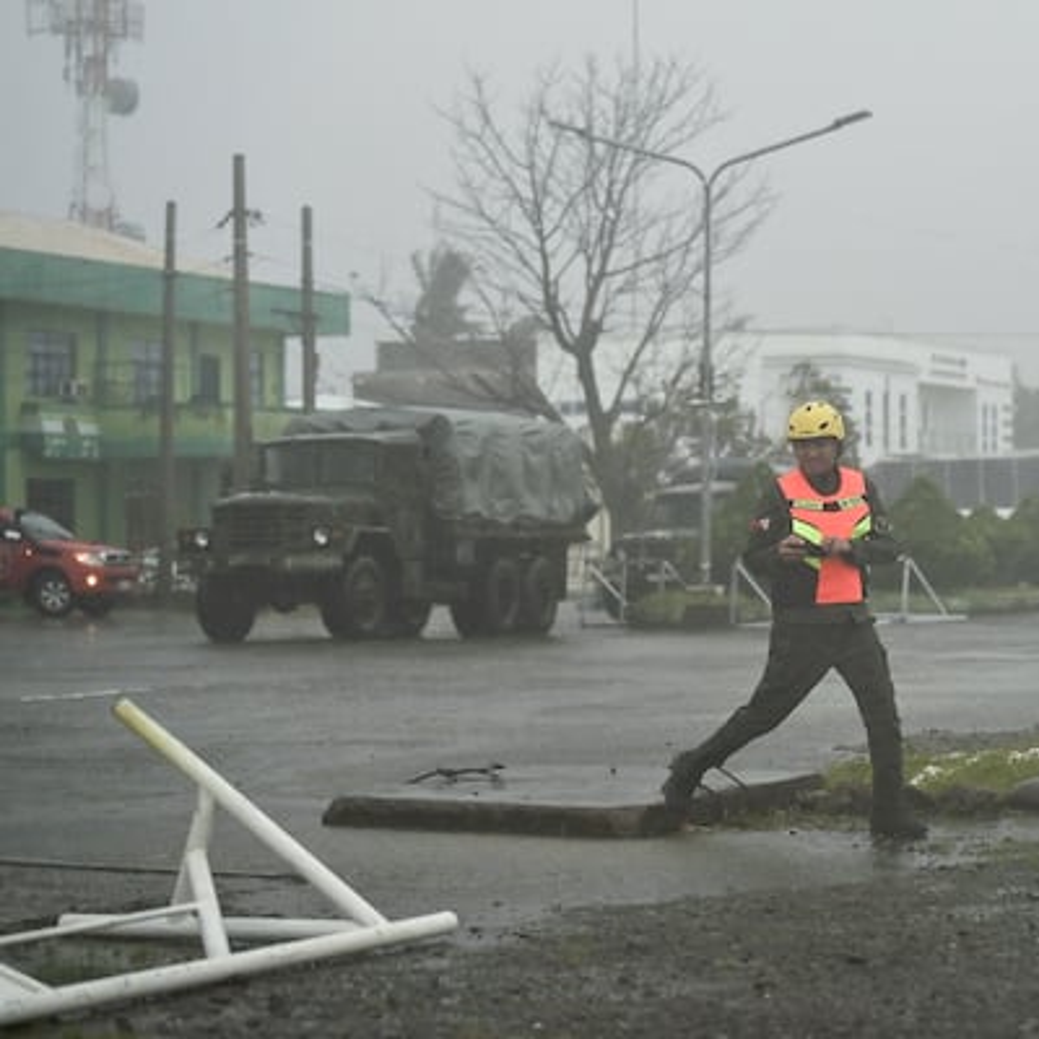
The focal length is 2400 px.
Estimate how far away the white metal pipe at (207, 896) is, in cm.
659.8
